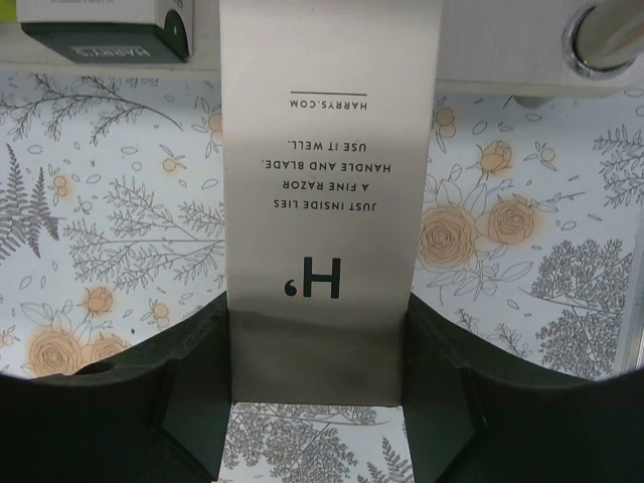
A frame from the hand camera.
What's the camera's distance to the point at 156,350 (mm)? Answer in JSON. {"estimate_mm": 87}
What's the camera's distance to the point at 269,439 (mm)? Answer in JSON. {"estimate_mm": 268}
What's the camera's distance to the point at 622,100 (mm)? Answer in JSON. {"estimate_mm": 222}
